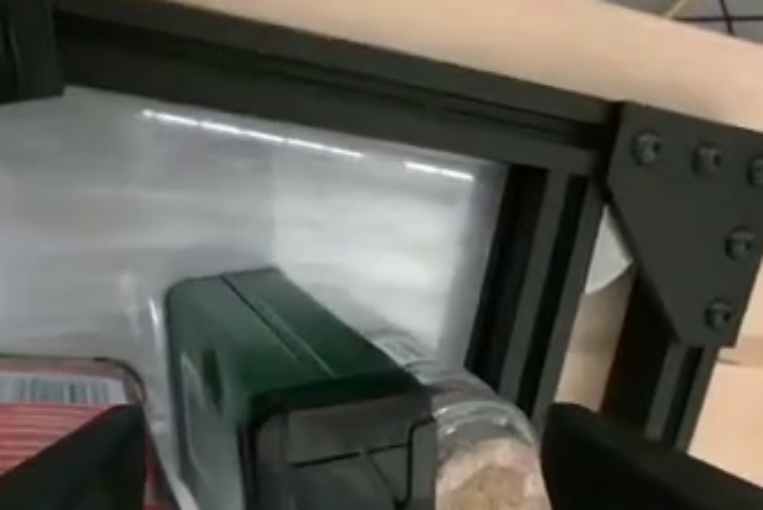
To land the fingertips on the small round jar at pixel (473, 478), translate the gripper 3 cm to the right, 3 cm down and 4 cm forward.
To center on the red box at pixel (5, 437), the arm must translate left.
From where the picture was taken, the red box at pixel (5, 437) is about 14 cm away.
